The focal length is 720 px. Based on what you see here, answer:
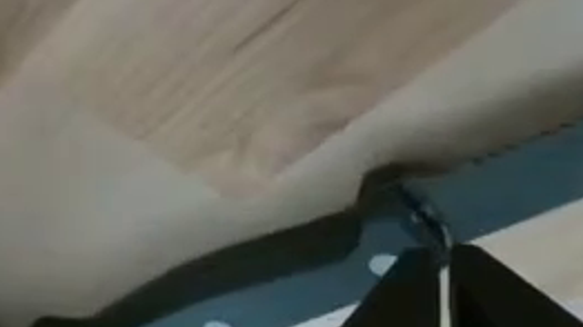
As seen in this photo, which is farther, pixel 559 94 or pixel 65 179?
pixel 65 179

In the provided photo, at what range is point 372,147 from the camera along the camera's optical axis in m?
0.12

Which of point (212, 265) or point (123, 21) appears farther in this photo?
point (212, 265)

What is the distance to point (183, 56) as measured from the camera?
11.4 centimetres

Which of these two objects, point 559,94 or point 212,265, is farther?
point 212,265

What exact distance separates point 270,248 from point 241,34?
47 mm

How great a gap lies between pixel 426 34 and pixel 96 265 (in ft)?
0.28

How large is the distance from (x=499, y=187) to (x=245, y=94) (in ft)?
0.15

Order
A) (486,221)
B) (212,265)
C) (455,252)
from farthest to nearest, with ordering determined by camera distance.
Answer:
1. (212,265)
2. (486,221)
3. (455,252)

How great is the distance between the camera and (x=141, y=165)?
13.2cm

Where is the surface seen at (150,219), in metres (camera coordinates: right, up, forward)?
(-0.026, -0.011, 0.142)

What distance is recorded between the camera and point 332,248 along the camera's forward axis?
132 millimetres

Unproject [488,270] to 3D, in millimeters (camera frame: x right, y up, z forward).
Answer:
(26, -14, 93)

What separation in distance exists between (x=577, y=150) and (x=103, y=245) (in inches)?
3.65

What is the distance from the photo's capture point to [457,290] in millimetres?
90

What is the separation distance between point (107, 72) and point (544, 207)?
75 mm

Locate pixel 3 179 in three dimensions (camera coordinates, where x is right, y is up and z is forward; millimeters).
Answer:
(-51, -3, 138)

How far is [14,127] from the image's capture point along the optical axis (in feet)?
0.42

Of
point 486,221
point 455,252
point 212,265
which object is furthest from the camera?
point 212,265

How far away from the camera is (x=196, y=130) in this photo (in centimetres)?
12.4

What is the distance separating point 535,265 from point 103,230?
8.5cm

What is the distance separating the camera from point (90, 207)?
141 millimetres

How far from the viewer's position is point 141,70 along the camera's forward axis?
0.12 metres
